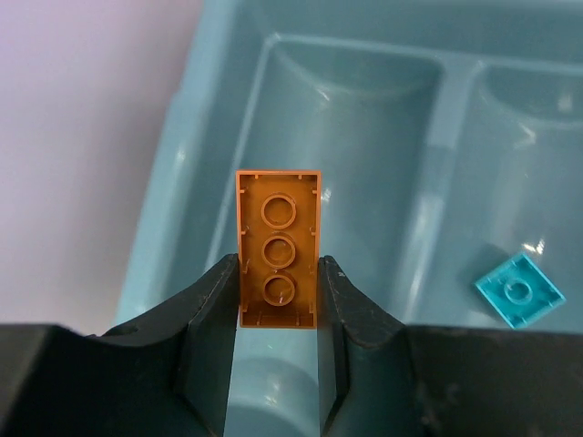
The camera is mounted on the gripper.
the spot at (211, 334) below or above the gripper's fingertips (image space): below
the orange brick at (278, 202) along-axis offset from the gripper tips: 1.4 centimeters
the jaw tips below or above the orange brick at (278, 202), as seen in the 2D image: below
